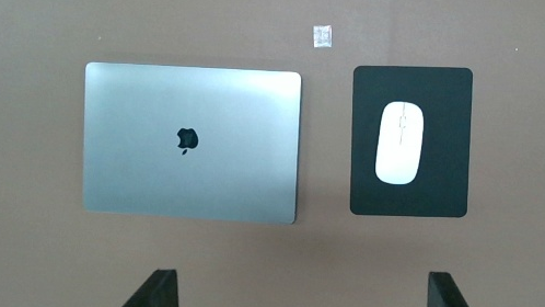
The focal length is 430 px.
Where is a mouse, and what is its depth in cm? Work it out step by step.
Pixel: (398, 149)
Edges: (394, 184), (405, 102)
Size in pixels = √((405 - 394)² + (184 - 102)²) = 83 px
Real size ≈ 11.5 cm
Depth = focal length · real size / size in pixels = 430 · 11.5 / 83 = 59.6 cm
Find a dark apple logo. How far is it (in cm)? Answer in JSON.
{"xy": [187, 135], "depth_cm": 58.9}
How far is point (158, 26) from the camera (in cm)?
59.1
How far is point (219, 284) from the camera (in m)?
0.611
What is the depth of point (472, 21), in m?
0.574
